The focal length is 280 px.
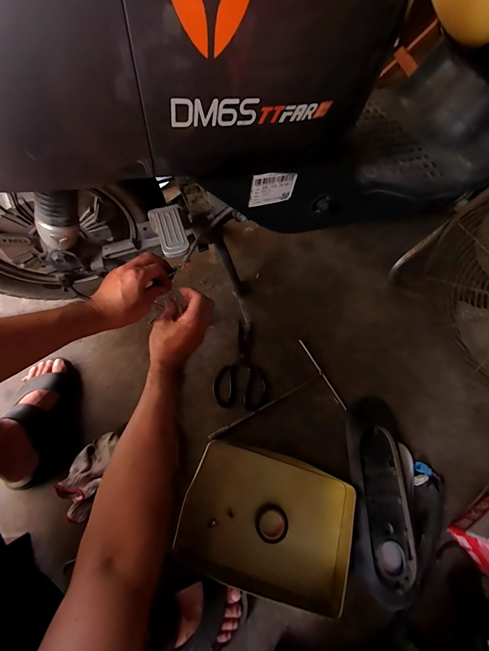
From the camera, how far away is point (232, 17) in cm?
23.8

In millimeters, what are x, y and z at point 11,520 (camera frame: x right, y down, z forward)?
(-460, 384, 559)

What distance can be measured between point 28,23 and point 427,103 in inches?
32.98

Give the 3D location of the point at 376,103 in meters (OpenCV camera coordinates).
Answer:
(0.332, -0.558, 0.714)

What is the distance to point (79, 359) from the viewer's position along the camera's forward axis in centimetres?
69.2

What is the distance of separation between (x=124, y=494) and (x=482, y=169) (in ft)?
3.034

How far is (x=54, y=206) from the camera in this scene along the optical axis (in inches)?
14.11

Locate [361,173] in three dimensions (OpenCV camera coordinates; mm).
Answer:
(235, -306, 571)

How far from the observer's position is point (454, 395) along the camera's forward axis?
689 mm

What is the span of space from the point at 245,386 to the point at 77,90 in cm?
59.0

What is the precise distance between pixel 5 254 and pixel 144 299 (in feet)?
0.975

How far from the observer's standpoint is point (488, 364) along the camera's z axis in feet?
2.035

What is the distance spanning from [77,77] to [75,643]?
1.907 feet

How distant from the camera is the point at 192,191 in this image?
574 millimetres

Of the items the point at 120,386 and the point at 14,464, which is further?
the point at 120,386

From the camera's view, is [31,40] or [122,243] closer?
[31,40]

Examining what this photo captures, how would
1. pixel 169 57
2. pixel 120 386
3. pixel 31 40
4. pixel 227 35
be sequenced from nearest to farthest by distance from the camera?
pixel 227 35
pixel 31 40
pixel 169 57
pixel 120 386

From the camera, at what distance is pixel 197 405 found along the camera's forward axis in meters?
0.657

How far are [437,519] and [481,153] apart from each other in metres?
0.813

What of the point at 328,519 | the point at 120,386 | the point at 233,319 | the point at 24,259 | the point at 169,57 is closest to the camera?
the point at 169,57

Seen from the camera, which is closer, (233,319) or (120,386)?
(120,386)

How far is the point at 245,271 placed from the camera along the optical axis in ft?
2.668

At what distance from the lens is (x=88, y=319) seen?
1.248ft
